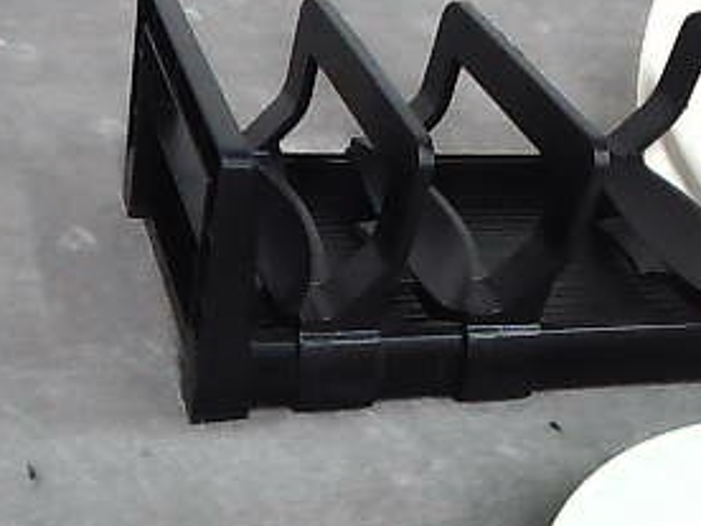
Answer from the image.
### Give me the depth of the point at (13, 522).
0.262 m

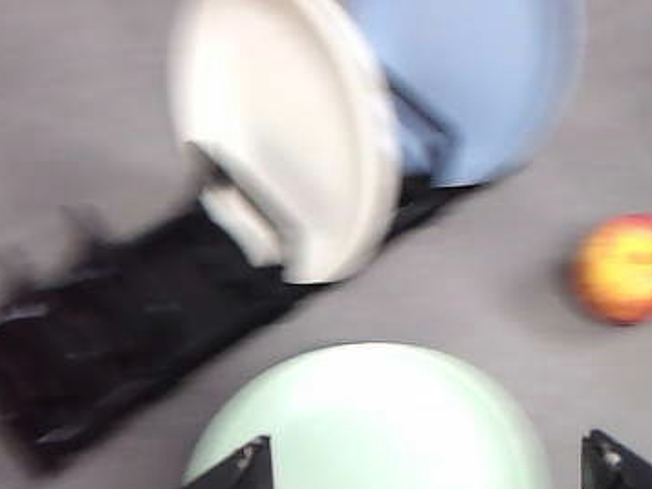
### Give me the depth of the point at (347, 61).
0.463 m

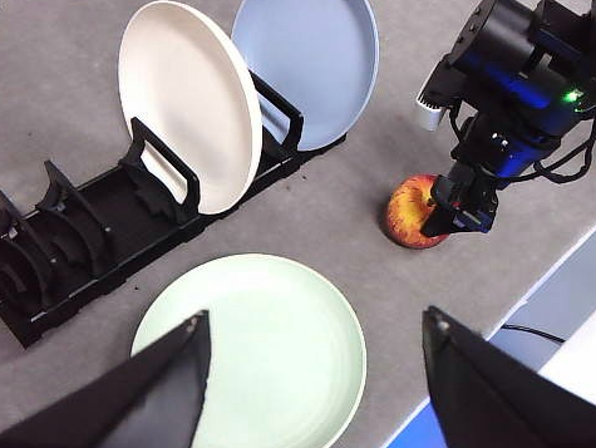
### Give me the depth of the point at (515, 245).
0.608 m

